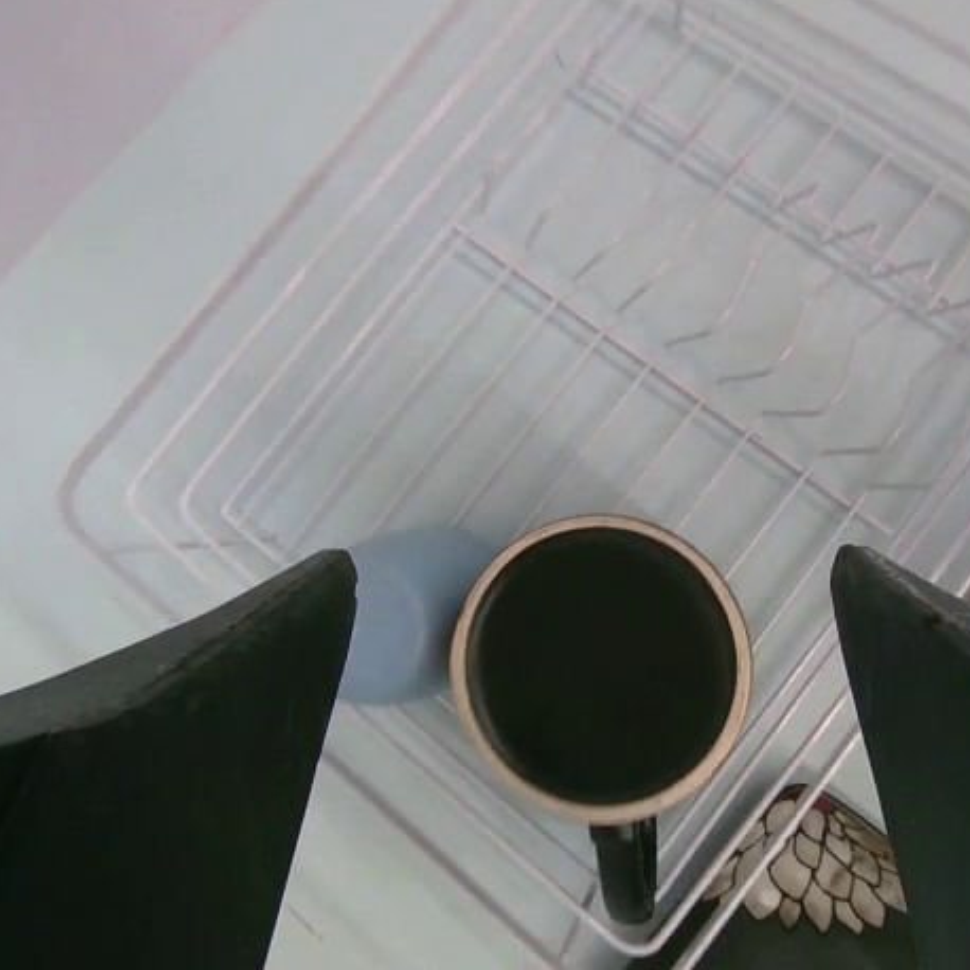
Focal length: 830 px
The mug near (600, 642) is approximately 9.7cm in width.
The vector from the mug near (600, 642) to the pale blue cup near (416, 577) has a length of 7.2cm.
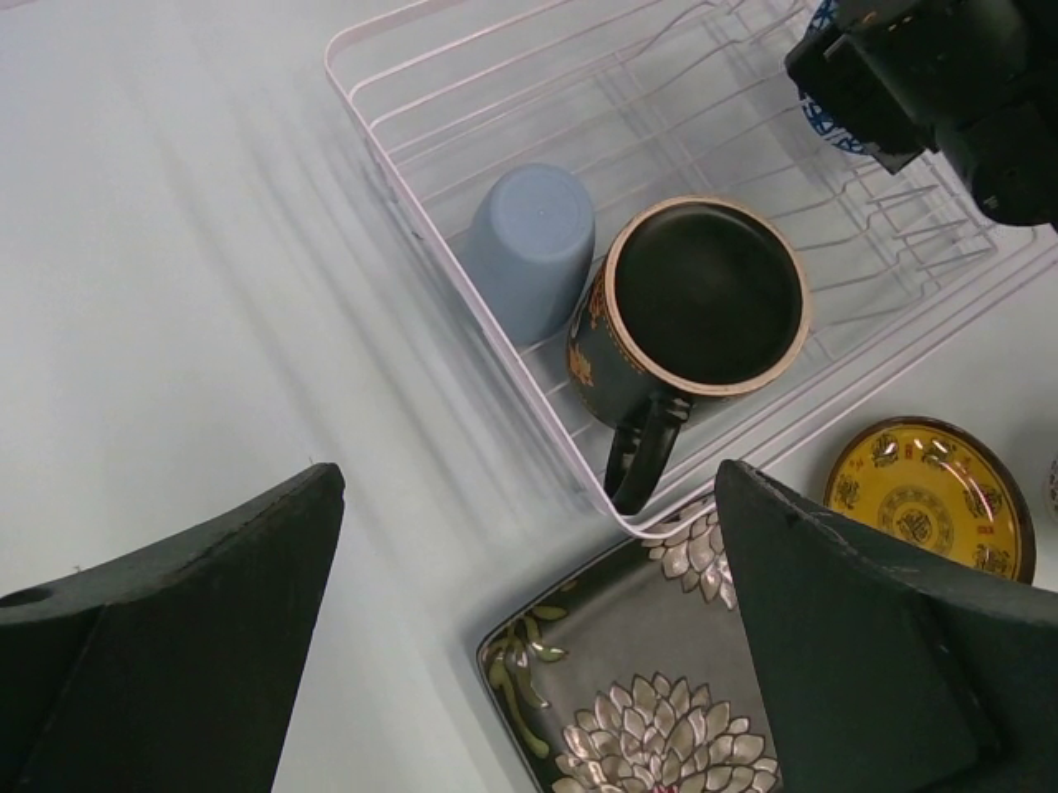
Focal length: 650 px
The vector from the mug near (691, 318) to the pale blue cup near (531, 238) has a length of 8.5cm.
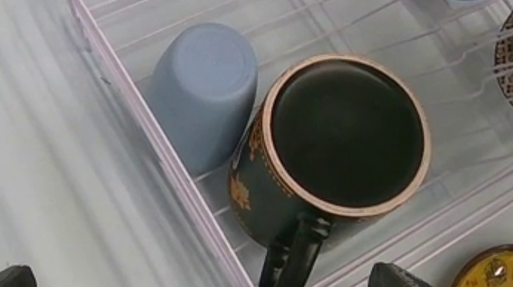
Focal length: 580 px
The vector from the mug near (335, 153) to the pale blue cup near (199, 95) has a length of 8.5cm.
